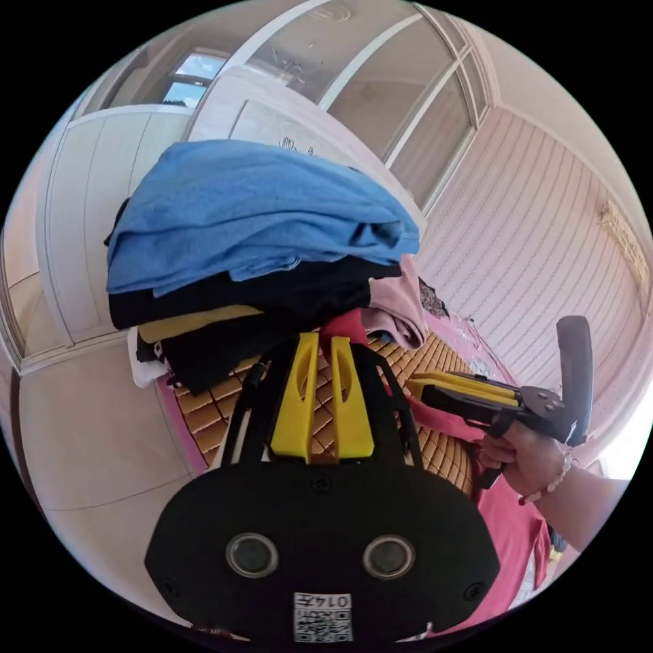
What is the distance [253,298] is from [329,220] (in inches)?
4.17

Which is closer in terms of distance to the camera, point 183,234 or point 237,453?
point 237,453

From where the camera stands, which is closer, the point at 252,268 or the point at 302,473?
the point at 302,473

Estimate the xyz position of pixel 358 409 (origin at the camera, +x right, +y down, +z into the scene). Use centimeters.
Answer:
(1.2, 3.2, 7.4)

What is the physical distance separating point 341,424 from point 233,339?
7.86 inches

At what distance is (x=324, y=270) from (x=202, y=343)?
6.84 inches

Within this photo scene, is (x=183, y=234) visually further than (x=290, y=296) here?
No

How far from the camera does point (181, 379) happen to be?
193mm

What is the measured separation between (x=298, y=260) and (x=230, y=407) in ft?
0.664

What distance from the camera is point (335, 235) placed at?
13.4 centimetres

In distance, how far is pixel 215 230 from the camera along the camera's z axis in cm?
9.4

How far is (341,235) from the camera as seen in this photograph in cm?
13.6

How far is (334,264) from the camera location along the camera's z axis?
0.611 feet

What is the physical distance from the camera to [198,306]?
0.517ft

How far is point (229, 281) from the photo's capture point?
0.155 meters

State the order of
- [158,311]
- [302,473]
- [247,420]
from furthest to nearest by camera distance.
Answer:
[158,311] → [247,420] → [302,473]

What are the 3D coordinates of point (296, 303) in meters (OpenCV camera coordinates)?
(-0.036, -0.031, 0.200)

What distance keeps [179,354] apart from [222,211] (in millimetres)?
192

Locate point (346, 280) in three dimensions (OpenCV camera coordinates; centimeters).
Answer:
(1.9, -5.7, 20.4)

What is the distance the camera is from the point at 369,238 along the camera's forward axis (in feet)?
0.483

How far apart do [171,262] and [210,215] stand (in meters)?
0.041

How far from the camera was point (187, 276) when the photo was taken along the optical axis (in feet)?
0.356

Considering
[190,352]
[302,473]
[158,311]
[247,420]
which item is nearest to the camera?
[302,473]
